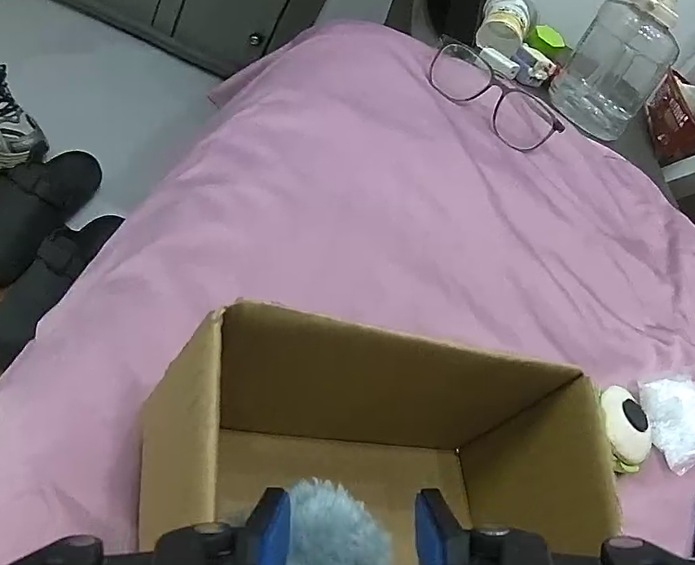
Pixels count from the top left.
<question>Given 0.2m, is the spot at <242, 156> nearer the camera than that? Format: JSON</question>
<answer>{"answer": false}</answer>
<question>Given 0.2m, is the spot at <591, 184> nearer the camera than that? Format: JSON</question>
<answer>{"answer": false}</answer>
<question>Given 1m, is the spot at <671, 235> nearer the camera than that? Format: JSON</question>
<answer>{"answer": true}</answer>
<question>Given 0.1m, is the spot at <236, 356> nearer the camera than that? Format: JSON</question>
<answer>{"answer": false}</answer>
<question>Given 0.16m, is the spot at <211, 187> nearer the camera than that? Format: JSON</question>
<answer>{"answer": false}</answer>
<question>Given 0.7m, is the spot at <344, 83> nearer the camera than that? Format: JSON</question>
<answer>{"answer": true}</answer>
